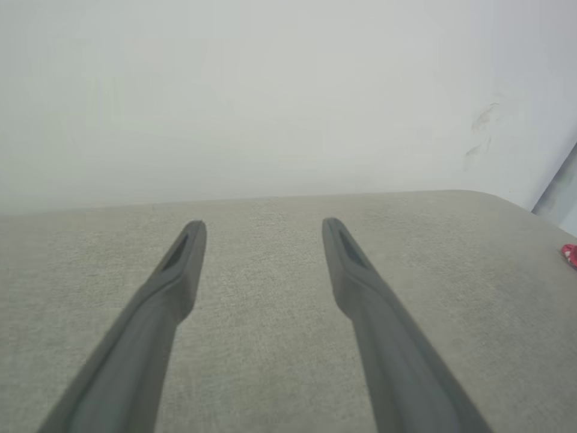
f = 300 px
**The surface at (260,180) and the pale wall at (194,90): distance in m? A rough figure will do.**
0.20

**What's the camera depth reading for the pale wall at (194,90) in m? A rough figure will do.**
0.44

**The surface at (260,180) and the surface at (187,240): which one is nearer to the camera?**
surface at (187,240)

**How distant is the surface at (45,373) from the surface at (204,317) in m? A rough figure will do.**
0.10

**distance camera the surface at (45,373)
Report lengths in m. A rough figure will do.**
0.16

